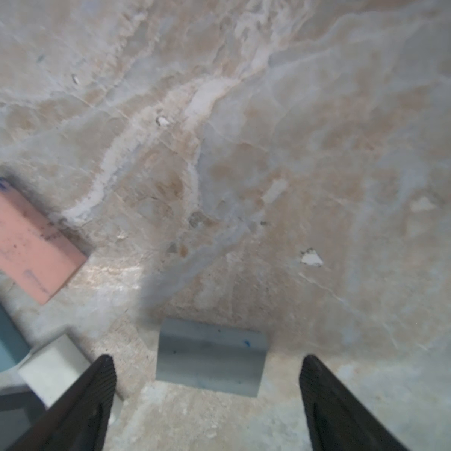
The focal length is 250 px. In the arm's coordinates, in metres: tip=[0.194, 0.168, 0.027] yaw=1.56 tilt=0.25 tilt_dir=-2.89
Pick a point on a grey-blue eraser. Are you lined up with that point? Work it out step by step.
Grey-blue eraser: at (210, 357)
Spot straight below the gripper: (212, 353)
Error right in the picture ≈ 0.000 m
Error up in the picture ≈ -0.002 m
Picture right, in the arm's axes = (cos(yaw), sin(yaw)) = (cos(1.56), sin(1.56)) = (0.011, 1.000)
Picture up, in the arm's axes = (-sin(yaw), cos(yaw)) = (-1.000, 0.011)
Move = error right · picture right + error up · picture up = 0.000 · (0.011, 1.000) + (-0.002) · (-1.000, 0.011) = (0.002, 0.000) m
Goal = tip + move = (0.194, 0.168) + (0.002, 0.000) = (0.196, 0.168) m
Distance to move = √(0.002² + 0.000²) = 0.002 m
Lined up (within 0.02 m)? 0.002 < 0.02, so yes
